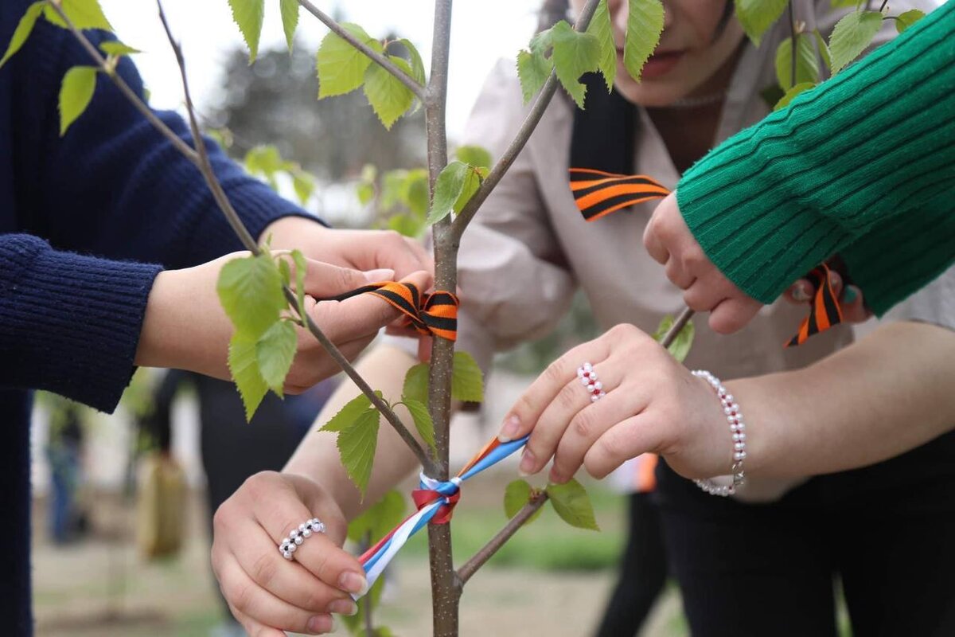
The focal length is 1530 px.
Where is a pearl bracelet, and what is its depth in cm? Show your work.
Pixel: (736, 439)
Endpoints: (718, 378), (730, 494)
Span in pixels = √((730 - 718)² + (494 - 378)²) = 117 px
Actual span ≈ 7.5 cm
Depth = focal length × actual span / span in pixels = 1530 × 7.5 / 117 = 98.1 cm
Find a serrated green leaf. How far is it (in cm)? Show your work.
Pixel: (359, 447)
Endpoints: (362, 497), (364, 411)
Span in pixels = √((364 - 362)² + (497 - 411)²) = 86 px
Actual span ≈ 5.1 cm
Depth = focal length × actual span / span in pixels = 1530 × 5.1 / 86 = 90.7 cm
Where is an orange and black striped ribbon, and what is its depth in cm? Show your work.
Pixel: (415, 306)
Endpoints: (319, 299), (457, 320)
Span in pixels = √((457 - 319)² + (320 - 299)²) = 140 px
Actual span ≈ 8.5 cm
Depth = focal length × actual span / span in pixels = 1530 × 8.5 / 140 = 92.9 cm
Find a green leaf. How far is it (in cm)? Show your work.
Pixel: (574, 58)
Endpoints: (568, 24), (579, 107)
Span in pixels = √((579 - 568)² + (107 - 24)²) = 84 px
Actual span ≈ 4.8 cm
Depth = focal length × actual span / span in pixels = 1530 × 4.8 / 84 = 87.4 cm
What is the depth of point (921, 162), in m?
0.912
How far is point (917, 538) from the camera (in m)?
1.194
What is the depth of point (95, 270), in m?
0.944
